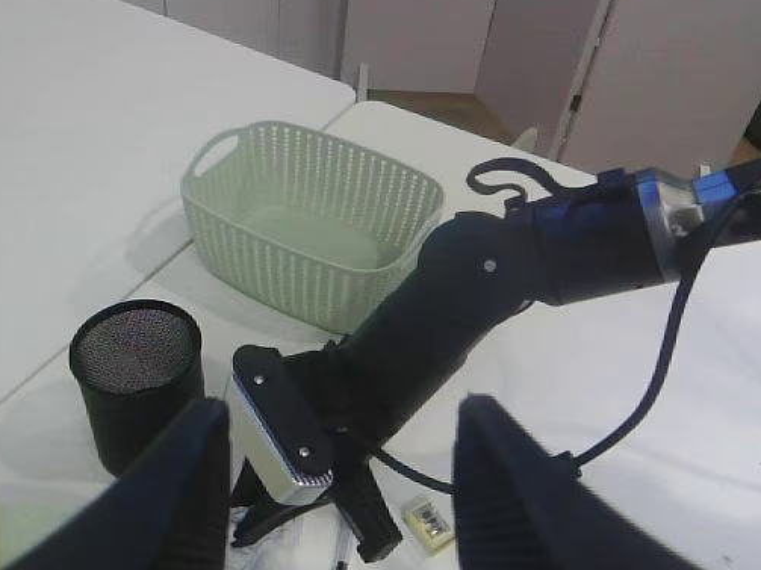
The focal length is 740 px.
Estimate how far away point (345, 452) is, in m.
0.423
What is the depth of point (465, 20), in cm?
201.9
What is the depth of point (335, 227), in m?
0.729
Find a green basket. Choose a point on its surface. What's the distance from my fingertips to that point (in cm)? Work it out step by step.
Where the fingertips would meet: at (343, 450), depth ~ 12.0 cm
Green basket: at (306, 219), depth ~ 73.8 cm
Ahead = object depth - fingertip depth = 73.8 - 12.0 = 61.8 cm
Right of the fingertips ~ -2.6 cm
Down from the fingertips ~ -6.6 cm
Straight-line distance = sqrt(ahead**2 + right**2 + down**2) = sqrt(61.8**2 + (-2.6)**2 + (-6.6)**2) = 62.2 cm
